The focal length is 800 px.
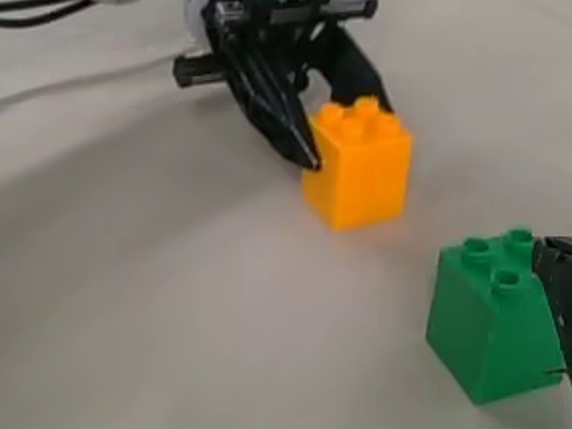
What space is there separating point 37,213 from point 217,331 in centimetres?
10.3

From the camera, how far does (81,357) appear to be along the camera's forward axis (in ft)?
0.82

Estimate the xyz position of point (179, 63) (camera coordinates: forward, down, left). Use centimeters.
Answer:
(38.1, -7.4, 5.2)

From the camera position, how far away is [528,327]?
0.741ft

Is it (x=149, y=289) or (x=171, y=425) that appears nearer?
(x=171, y=425)

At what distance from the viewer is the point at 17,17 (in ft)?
1.60

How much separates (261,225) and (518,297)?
0.386 ft

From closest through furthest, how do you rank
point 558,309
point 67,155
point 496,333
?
point 558,309 → point 496,333 → point 67,155

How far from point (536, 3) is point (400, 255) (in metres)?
0.31

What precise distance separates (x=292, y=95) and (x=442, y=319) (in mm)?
123

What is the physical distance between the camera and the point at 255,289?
28.0 centimetres

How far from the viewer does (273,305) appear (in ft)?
0.90

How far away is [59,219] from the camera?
314mm

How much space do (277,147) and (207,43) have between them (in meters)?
0.07

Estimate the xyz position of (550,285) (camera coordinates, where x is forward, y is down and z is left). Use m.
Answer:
(0.107, 0.009, -0.035)

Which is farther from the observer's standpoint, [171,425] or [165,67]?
[165,67]

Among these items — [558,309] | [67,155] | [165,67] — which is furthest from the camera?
[165,67]

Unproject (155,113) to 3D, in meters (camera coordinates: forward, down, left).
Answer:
(0.391, -0.051, 0.066)

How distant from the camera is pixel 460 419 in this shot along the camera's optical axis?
0.23 m

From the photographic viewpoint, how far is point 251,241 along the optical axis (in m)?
0.30

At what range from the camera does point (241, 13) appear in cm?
33.9

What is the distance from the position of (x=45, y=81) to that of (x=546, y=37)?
29.6 cm
